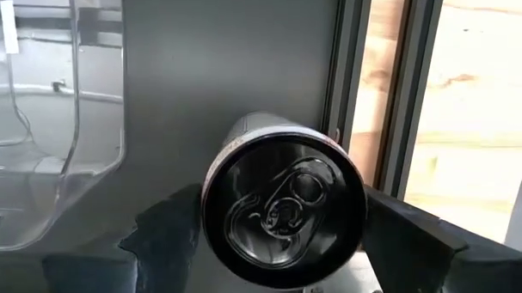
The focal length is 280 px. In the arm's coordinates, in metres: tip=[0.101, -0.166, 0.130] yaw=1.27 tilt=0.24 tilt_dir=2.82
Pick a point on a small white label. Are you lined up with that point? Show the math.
Small white label: pixel (10, 24)
Going straight down, the gripper lands at: (278, 197)
Offset right in the picture: about -0.205 m
Offset up in the picture: about 0.104 m
Picture right, in the arm's axes = (cos(yaw), sin(yaw)) = (cos(1.27), sin(1.27)) = (0.296, 0.955)
Picture up, in the arm's axes = (-sin(yaw), cos(yaw)) = (-0.955, 0.296)
Move = offset right * picture right + offset up * picture up = -0.205 * (0.296, 0.955) + 0.104 * (-0.955, 0.296) = (-0.160, -0.165) m
Goal = tip + move = (0.101, -0.166) + (-0.160, -0.165) = (-0.059, -0.331) m
Length of the move = sqrt((-0.160)^2 + (-0.165)^2) = 0.230 m
Lined up (within 0.02 m)? 0.230 >= 0.02, so no
